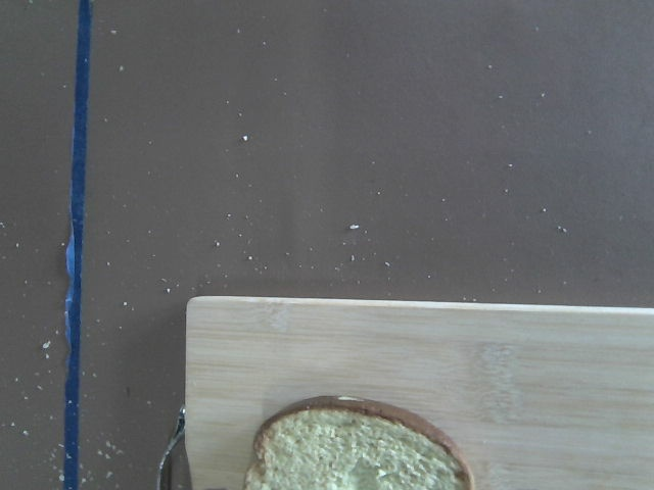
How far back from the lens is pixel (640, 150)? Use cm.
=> About 22.9 cm
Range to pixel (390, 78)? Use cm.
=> About 25.4 cm
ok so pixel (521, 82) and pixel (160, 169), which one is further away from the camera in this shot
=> Pixel (160, 169)
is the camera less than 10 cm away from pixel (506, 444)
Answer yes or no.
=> No
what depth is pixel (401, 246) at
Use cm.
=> About 25.2 cm
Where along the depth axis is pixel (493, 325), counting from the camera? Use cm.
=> About 22.7 cm
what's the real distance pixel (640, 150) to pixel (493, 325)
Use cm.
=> About 11.2 cm
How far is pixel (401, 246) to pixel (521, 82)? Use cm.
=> About 10.4 cm
